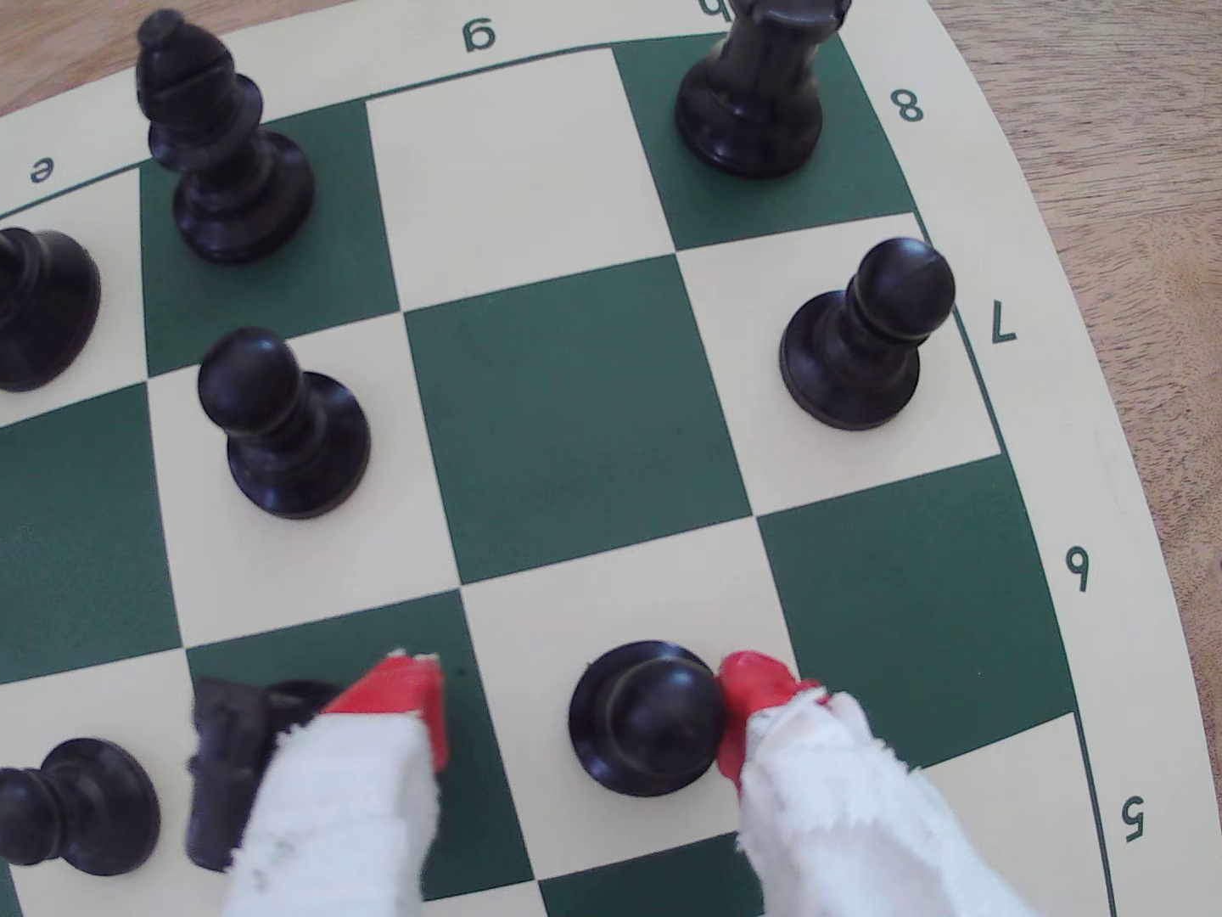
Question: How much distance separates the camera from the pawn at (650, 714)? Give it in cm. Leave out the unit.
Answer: 10.3

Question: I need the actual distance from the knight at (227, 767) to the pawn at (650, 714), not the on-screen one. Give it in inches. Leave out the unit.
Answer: 1.7

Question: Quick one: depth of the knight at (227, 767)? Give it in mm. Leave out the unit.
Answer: 97

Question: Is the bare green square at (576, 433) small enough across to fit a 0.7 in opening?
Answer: no

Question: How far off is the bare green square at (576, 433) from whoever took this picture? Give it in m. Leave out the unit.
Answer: 0.132

